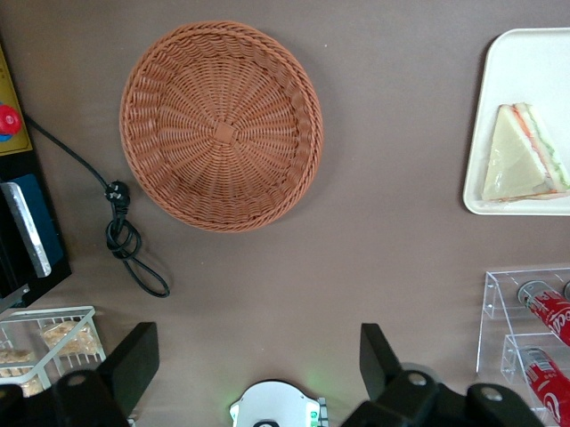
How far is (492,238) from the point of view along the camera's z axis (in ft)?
1.888

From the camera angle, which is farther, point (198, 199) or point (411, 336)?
point (411, 336)

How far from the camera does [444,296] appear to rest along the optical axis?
2.023 ft

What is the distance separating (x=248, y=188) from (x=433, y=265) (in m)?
0.345

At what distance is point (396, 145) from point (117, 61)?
443mm

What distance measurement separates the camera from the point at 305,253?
0.604 meters

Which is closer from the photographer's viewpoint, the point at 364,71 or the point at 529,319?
the point at 364,71

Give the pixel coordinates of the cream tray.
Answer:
[535,53]

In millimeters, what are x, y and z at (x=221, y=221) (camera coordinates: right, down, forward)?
(-104, 4, 544)

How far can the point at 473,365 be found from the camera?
0.663 m

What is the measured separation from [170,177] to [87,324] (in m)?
0.336

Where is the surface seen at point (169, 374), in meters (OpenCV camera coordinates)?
(-0.245, 0.325, 0.716)

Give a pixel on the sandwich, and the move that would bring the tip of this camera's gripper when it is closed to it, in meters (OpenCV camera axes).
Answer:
[521,165], offset (0.329, -0.125, 0.301)

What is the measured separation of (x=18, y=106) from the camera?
20.86 inches

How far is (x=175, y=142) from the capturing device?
21.23 inches

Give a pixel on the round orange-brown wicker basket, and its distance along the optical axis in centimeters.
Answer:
[221, 124], 52.4 centimeters

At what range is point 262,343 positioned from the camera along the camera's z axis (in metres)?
0.675

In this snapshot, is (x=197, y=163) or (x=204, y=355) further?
(x=204, y=355)

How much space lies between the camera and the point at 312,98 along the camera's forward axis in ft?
1.519

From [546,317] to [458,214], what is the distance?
0.203 meters

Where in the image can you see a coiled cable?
(125,245)
